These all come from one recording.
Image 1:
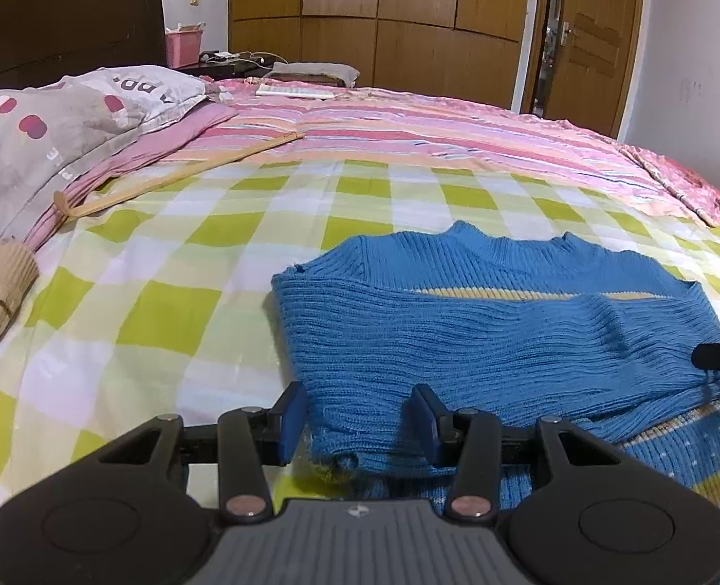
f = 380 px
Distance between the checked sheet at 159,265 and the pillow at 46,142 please Close to 248 millimeters.
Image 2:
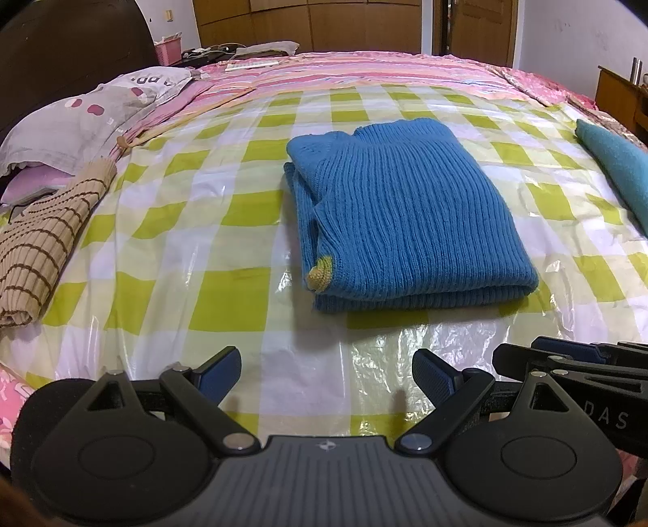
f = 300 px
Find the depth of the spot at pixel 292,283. Roughly 221 millimeters.
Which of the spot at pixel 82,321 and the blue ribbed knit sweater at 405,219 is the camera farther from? The spot at pixel 82,321 is deeper.
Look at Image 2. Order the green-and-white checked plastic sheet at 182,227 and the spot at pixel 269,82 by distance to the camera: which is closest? That would be the green-and-white checked plastic sheet at 182,227.
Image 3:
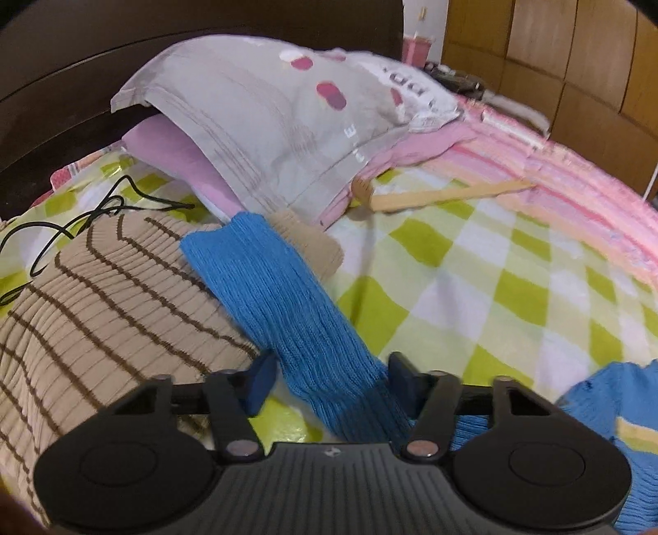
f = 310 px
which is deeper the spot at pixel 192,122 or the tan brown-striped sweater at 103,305 That would be the spot at pixel 192,122.
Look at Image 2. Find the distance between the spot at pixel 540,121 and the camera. I'd say 428 millimeters.
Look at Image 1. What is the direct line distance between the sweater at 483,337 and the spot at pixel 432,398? I get 79 millimeters.
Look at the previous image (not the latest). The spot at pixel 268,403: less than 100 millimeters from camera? no
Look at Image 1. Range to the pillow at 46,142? The camera is 290 millimeters from the pillow at 46,142.
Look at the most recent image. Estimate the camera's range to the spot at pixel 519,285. Estimated at 251 millimeters.
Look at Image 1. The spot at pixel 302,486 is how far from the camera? 149 millimeters, roughly.
